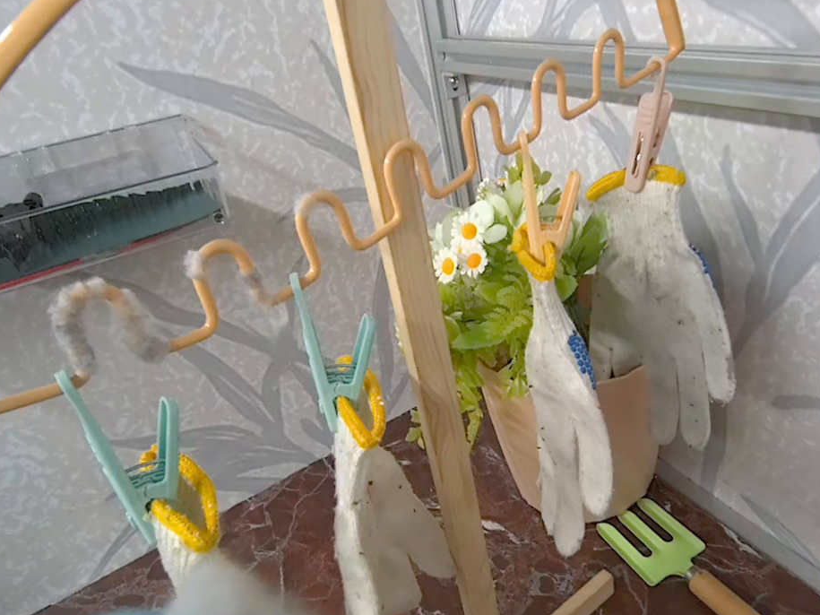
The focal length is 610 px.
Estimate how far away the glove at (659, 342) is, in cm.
47.0
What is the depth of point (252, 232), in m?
0.693
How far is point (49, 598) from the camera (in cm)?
73.1
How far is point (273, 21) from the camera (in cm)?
62.3
